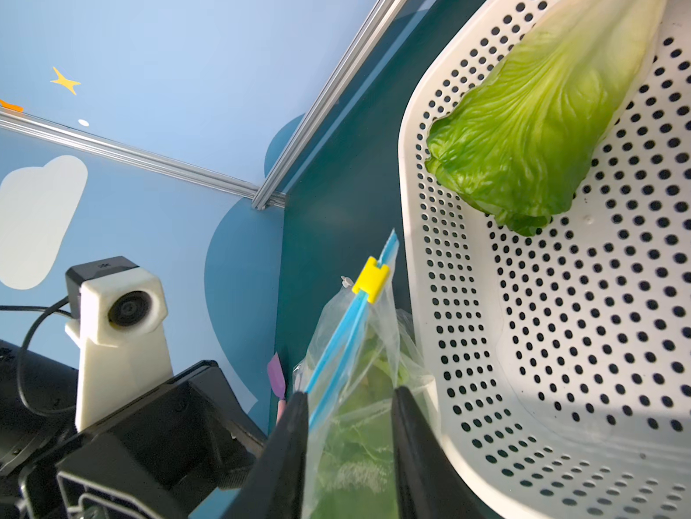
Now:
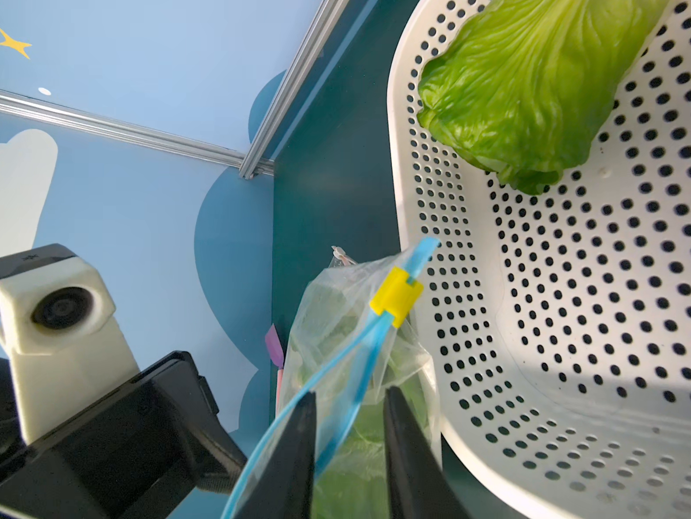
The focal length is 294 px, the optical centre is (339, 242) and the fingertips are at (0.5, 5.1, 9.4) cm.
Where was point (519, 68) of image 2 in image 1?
[511, 131]
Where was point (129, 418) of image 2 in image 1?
[166, 415]
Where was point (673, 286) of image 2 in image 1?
[650, 321]
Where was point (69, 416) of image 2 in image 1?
[115, 409]
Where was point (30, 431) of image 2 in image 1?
[83, 419]
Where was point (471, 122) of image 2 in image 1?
[472, 172]
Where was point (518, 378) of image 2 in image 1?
[517, 407]
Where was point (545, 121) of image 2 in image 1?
[533, 175]
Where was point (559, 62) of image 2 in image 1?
[543, 129]
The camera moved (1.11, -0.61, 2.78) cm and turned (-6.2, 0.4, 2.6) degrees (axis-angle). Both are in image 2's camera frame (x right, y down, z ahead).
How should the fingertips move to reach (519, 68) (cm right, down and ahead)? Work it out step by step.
Same point in image 1: (511, 131)
Lens distortion: small, but non-square pixels can throw off triangulation
Depth by eye ~ 16.7 cm
Right of the camera ~ 10.2 cm
Down from the camera ~ -9.2 cm
Offset = (right, down, depth) - fingertips = (10.2, -9.2, 16.7) - (0.5, 5.1, 9.4) = (9.7, -14.3, 7.3) cm
Would the fingertips close on that exact spot? no
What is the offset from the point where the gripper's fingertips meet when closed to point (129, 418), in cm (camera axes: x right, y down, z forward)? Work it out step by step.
Same point in image 1: (166, 415)
Lens distortion: small
Without the rotation = (166, 415) rotated by (6.2, -0.4, -2.6) degrees = (180, 382)
Disparity in x = 180 - 129 = 51 px
Pixels from centre = 180 - 339 = -159 px
Depth = (focal length * move right - pixels from centre * move ahead) / disparity = (294 * 1.11 - (-159) * 2.78) / 51 = (326.34 - (-442.02)) / 51 = 768.36 / 51 = 15.1 cm
Right of the camera ~ -10.8 cm
Down from the camera ~ 8.5 cm
Offset = (right, down, depth) - fingertips = (-10.8, 8.5, 15.1) - (0.5, 5.1, 9.4) = (-11.3, 3.4, 5.7) cm
Would the fingertips close on that exact spot? no
